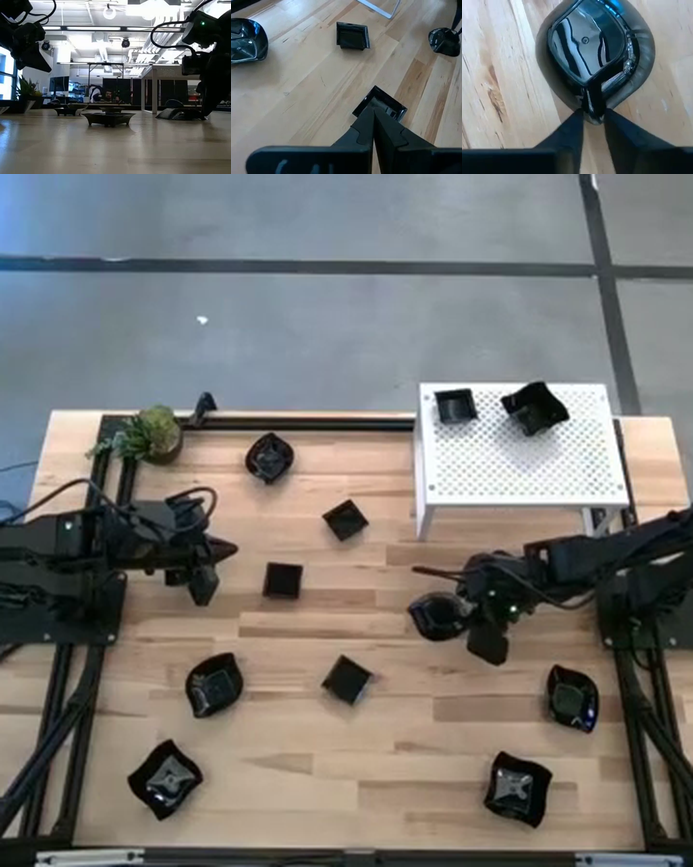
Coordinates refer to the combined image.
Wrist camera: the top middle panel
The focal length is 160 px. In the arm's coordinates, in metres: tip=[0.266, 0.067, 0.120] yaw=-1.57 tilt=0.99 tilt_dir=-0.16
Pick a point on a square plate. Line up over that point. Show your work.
Square plate: at (386, 105)
Going straight down, the gripper lands at: (347, 155)
Error right in the picture ≈ 0.057 m
Error up in the picture ≈ 0.073 m
Picture right, in the arm's axes = (cos(yaw), sin(yaw)) = (cos(-1.57), sin(-1.57)) = (0.001, -1.000)
Picture up, in the arm's axes = (-sin(yaw), cos(yaw)) = (1.000, 0.001)
Move = error right * picture right + error up * picture up = 0.057 * (0.001, -1.000) + 0.073 * (1.000, 0.001) = (0.073, -0.057) m
Target = tip + move = (0.266, 0.067) + (0.073, -0.057) = (0.339, 0.010) m
Distance to move = sqrt(0.073^2 + (-0.057)^2) = 0.093 m
Lined up already (within 0.02 m)? 0.093 >= 0.02, so no
